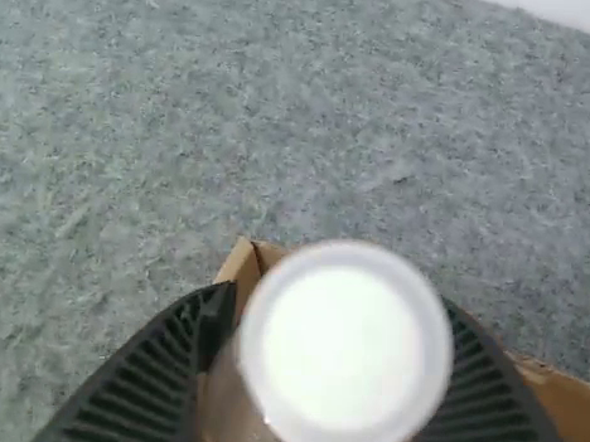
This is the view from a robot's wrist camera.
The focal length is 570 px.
Q1. How far is the spot at 581,103 from where the picture was taken in inches? No need to be exact. Digits only.
A1. 12

Q2. Which is nearer to us in this shot, the spot at 80,343 or the spot at 196,92?
A2. spot at 80,343

Q3. Under 20 inches from the camera, the spot at 333,105? (Y/N)
A3. Y.

Q4. How far away does the spot at 11,408 sit from the point where this was shot in inches? No need to be exact. Digits only.
A4. 8

Q5. Report the depth value at the spot at 357,74. Measure in inches. No need to be exact. Digits only.
A5. 12

